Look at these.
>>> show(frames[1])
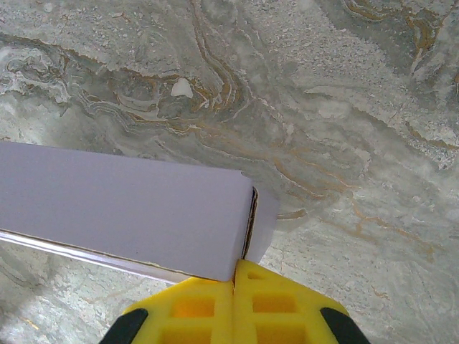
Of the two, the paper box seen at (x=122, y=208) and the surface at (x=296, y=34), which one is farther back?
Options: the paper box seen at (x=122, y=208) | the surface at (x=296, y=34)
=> the surface at (x=296, y=34)
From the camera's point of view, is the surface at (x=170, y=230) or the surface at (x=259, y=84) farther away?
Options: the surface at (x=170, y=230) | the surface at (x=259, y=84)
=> the surface at (x=259, y=84)
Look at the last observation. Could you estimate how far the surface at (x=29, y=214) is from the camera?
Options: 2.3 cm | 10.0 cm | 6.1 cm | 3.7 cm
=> 10.0 cm
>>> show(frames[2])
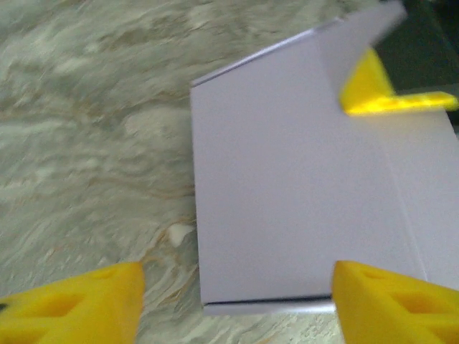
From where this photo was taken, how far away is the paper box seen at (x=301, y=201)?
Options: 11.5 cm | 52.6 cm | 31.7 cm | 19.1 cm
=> 19.1 cm
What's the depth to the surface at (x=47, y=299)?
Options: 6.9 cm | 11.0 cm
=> 6.9 cm
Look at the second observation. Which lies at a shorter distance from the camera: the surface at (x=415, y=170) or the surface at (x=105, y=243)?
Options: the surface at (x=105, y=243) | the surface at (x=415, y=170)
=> the surface at (x=415, y=170)
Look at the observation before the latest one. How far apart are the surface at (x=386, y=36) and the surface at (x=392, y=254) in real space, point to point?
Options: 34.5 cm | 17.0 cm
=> 17.0 cm
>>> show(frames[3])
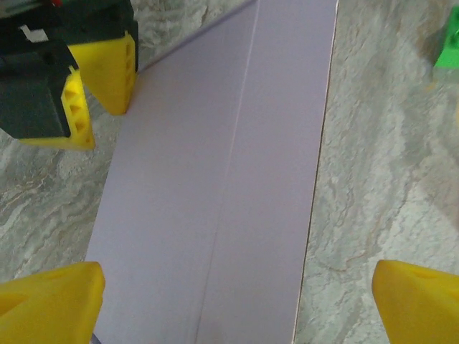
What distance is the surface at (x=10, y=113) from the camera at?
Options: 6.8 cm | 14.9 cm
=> 14.9 cm
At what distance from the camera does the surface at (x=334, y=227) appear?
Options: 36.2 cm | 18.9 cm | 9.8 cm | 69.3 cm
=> 18.9 cm
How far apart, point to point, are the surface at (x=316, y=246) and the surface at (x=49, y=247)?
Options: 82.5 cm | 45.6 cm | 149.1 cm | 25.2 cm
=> 25.2 cm
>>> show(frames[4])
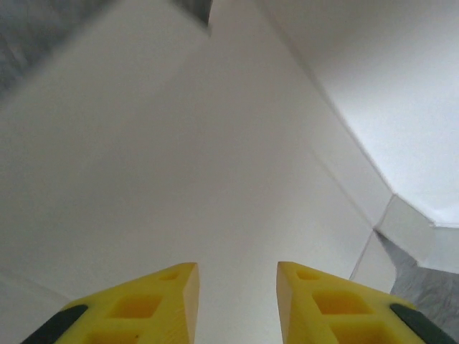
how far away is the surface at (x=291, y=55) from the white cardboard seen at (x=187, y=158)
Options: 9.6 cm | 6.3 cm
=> 9.6 cm
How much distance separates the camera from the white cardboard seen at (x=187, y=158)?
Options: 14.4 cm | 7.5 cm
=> 14.4 cm
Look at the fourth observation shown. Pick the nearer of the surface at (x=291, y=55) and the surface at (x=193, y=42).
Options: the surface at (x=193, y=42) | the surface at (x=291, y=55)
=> the surface at (x=193, y=42)
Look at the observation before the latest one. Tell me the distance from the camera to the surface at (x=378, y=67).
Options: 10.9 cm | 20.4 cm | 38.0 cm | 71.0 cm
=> 20.4 cm
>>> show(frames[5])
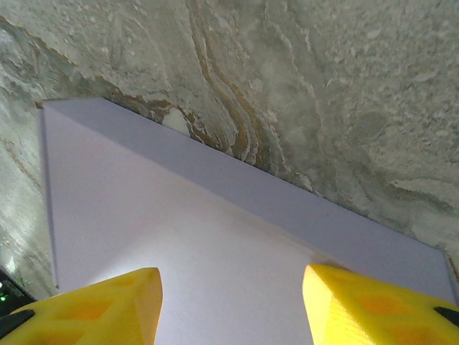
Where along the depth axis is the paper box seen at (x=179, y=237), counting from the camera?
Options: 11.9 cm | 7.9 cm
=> 11.9 cm
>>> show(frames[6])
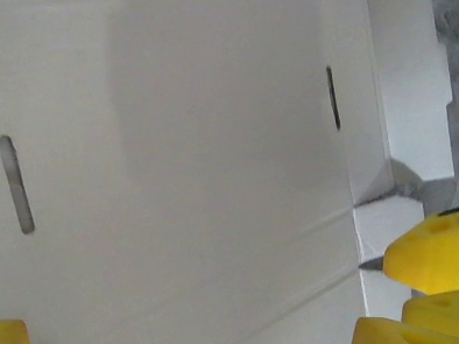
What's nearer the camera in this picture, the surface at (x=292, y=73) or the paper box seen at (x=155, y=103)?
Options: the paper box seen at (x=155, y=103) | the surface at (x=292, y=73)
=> the paper box seen at (x=155, y=103)
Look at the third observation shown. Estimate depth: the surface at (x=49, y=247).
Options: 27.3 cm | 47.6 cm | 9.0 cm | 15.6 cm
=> 27.3 cm
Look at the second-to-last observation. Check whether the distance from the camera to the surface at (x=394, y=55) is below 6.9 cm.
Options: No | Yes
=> No
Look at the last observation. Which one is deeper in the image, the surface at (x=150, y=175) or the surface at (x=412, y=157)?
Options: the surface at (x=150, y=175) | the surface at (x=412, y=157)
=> the surface at (x=412, y=157)
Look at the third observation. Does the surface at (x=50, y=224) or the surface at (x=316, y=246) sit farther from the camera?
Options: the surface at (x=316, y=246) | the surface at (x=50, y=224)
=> the surface at (x=50, y=224)
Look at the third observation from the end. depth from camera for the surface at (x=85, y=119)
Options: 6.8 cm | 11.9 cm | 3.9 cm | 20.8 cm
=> 11.9 cm
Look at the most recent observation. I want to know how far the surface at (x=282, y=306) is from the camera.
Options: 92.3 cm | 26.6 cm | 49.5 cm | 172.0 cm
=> 26.6 cm
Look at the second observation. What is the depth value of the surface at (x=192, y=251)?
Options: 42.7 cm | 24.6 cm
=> 24.6 cm
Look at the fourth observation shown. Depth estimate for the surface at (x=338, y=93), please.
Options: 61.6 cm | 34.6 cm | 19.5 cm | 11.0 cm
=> 19.5 cm
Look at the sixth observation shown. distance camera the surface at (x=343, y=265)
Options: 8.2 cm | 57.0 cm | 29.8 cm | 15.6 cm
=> 29.8 cm
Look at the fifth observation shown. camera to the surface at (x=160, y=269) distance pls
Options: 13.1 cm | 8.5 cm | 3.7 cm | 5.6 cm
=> 13.1 cm
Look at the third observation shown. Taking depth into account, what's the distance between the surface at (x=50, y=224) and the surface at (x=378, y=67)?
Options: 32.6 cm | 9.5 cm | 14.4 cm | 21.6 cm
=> 32.6 cm
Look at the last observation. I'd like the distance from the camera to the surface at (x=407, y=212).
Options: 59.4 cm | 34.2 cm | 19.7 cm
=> 34.2 cm
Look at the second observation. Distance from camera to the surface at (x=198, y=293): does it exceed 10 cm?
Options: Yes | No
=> Yes
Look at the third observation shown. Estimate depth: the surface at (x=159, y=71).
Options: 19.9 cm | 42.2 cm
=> 19.9 cm
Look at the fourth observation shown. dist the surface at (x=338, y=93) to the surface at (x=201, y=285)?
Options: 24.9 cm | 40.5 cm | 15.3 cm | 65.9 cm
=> 15.3 cm
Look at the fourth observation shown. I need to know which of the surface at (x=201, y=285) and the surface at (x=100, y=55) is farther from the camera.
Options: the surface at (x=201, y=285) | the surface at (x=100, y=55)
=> the surface at (x=201, y=285)
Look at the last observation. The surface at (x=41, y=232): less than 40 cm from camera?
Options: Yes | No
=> Yes
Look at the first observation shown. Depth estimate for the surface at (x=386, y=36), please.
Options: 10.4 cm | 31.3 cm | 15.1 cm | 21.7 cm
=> 21.7 cm
